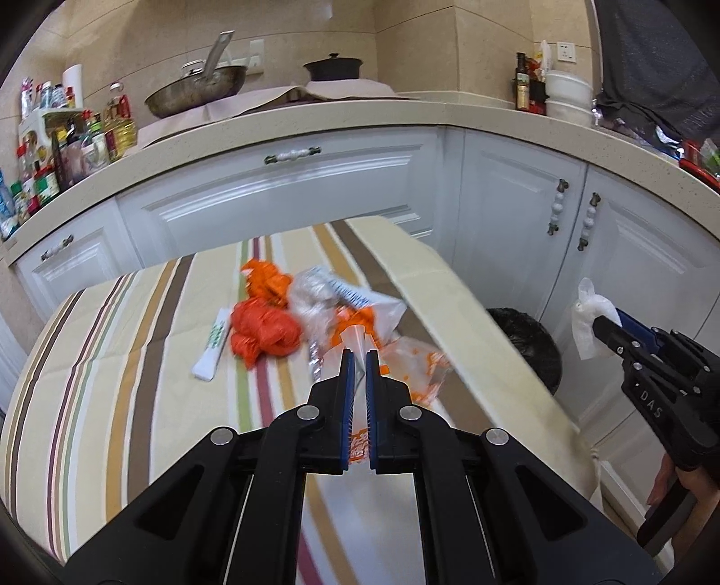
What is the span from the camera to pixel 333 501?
14.4 cm

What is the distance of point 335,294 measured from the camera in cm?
26.9

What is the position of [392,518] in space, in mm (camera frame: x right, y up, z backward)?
(20, -146, -133)

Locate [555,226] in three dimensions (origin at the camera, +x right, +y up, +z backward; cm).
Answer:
(38.4, 12.7, -44.1)

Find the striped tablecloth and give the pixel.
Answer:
[113, 369]

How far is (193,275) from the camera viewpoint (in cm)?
38.2

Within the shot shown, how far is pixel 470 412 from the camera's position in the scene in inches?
7.53

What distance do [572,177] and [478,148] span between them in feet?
0.864

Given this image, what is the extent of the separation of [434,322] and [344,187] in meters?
0.447

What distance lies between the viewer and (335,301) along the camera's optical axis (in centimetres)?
27.1

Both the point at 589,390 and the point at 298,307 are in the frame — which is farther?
the point at 589,390

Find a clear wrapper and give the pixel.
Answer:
[315,297]

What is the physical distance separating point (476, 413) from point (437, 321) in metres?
0.108

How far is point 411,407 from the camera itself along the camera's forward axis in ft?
0.267

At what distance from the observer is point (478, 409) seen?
0.631 feet

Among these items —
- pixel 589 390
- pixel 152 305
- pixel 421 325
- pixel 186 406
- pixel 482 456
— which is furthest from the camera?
pixel 589 390

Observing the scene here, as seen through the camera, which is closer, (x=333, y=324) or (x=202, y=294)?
(x=333, y=324)

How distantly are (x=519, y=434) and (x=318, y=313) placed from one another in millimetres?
206

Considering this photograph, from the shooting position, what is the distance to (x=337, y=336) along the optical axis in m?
0.230
